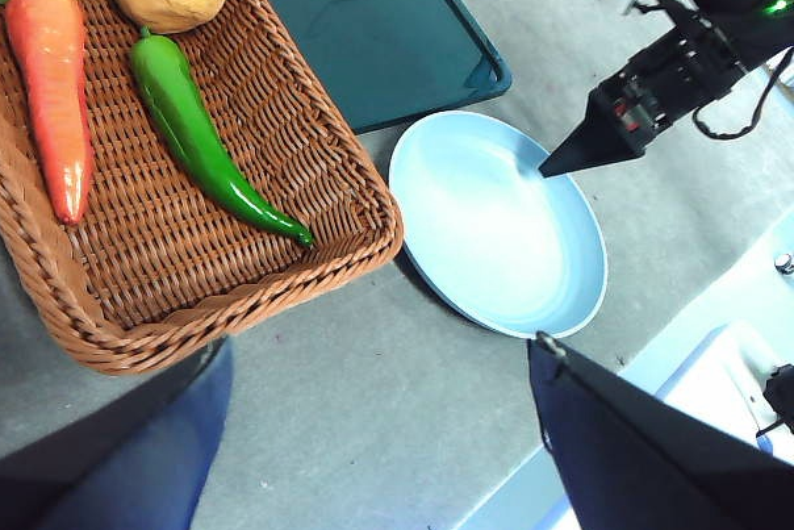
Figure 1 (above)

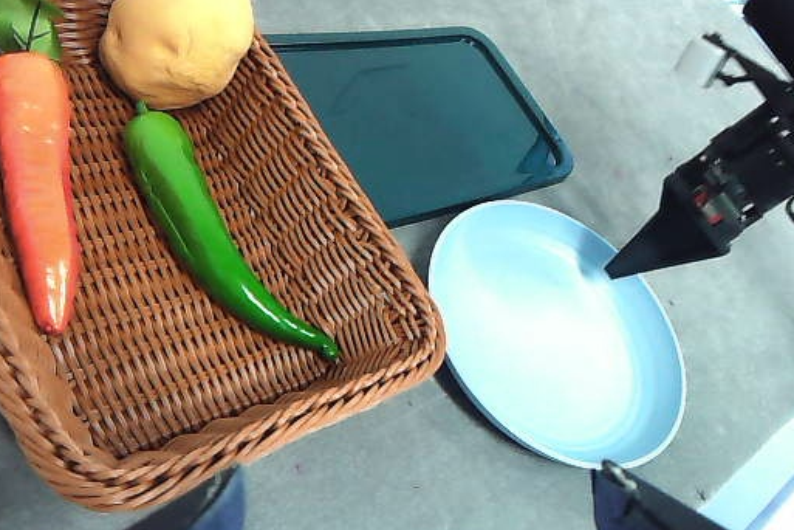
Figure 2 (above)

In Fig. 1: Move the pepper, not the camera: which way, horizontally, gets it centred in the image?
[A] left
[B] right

[B]

